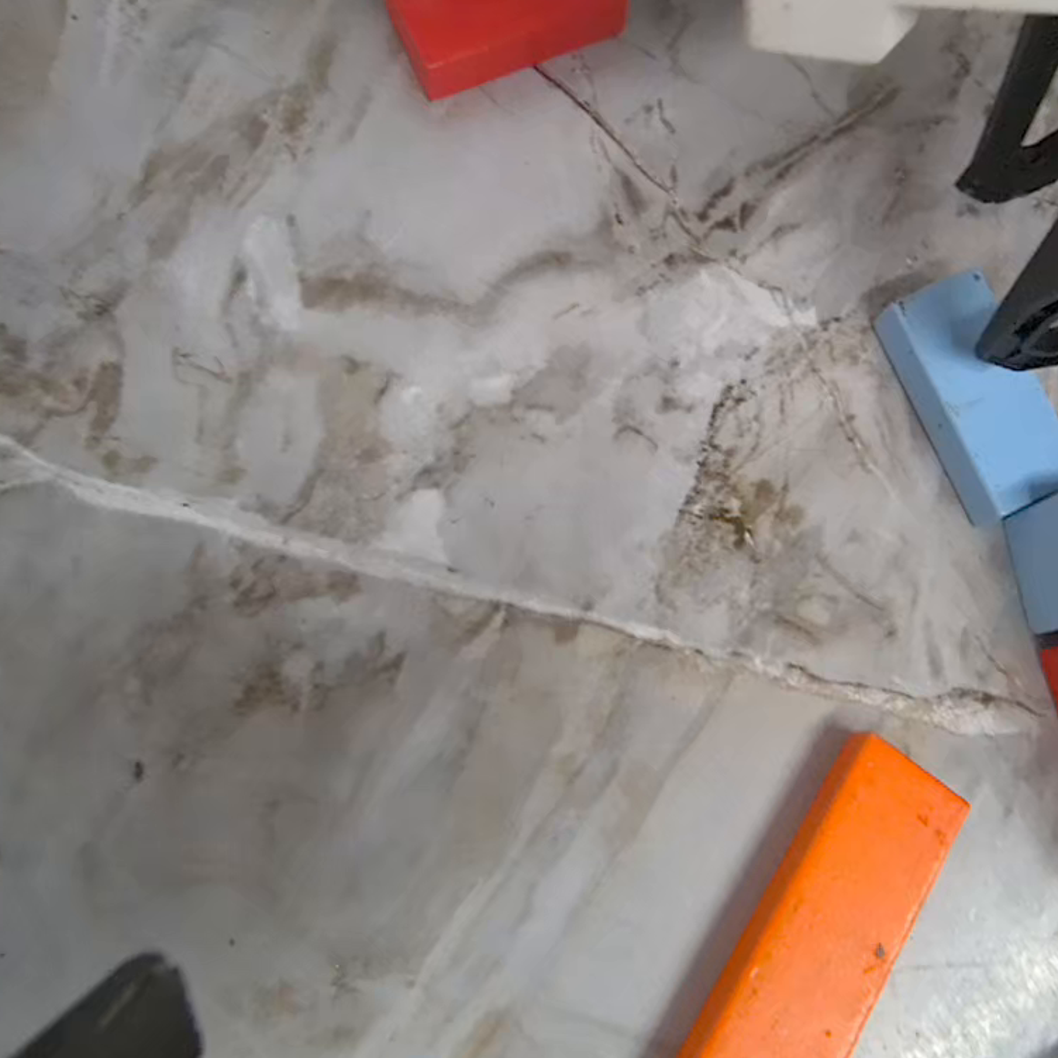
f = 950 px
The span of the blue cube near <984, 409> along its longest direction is 5.9 centimetres.
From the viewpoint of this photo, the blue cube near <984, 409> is 24.9 centimetres away.
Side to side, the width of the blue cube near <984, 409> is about 3.1 centimetres.
